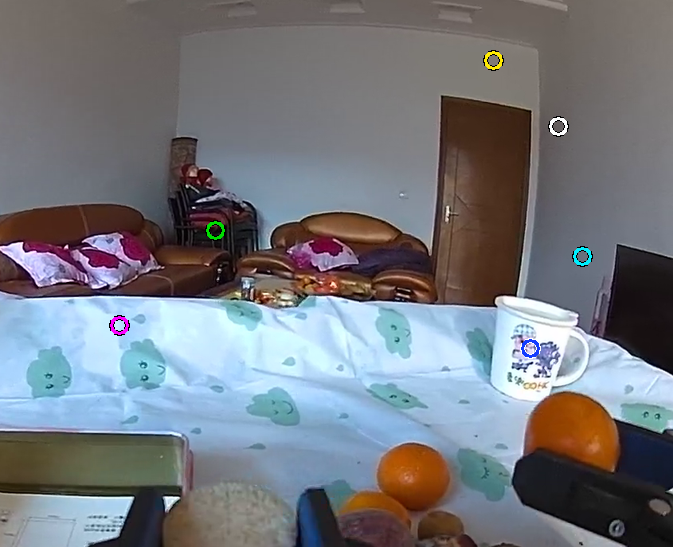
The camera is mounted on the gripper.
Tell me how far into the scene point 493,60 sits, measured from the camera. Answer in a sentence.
Its depth is about 14.2 feet.
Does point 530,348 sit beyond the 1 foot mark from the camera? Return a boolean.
True
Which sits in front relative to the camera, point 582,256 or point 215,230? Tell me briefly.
Point 582,256, it seems.
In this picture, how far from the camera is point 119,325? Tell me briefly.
1.5 feet, roughly.
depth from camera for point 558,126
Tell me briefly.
Looks like 12.7 feet.
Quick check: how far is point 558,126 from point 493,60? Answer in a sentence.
I'd say 3.2 feet.
